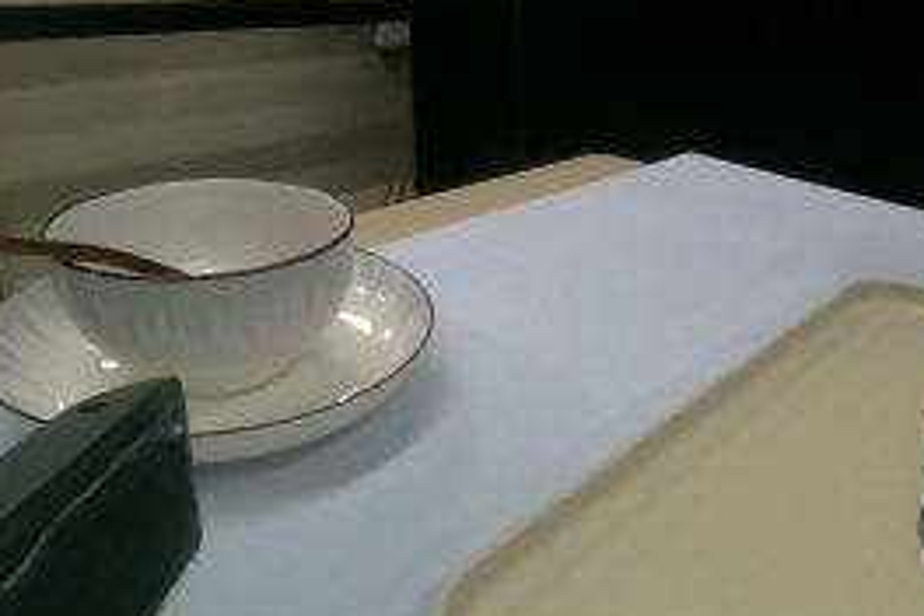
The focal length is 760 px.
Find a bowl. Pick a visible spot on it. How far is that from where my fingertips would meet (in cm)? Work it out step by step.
Where the fingertips would meet: pixel (548, 404), depth ≈ 11.4 cm
Bowl: pixel (218, 327), depth ≈ 26.1 cm
Forward = object depth - fingertip depth = 26.1 - 11.4 = 14.7 cm
Right of the fingertips ≈ -10.1 cm
Down from the fingertips ≈ -1.7 cm
Straight-line distance = sqrt(forward^2 + right^2 + down^2) = sqrt(14.7^2 + (-10.1)^2 + (-1.7)^2) = 17.9 cm
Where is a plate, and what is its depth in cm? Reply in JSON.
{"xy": [43, 369], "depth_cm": 30.4}
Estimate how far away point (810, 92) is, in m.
1.214
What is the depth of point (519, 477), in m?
0.285
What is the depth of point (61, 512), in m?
0.064
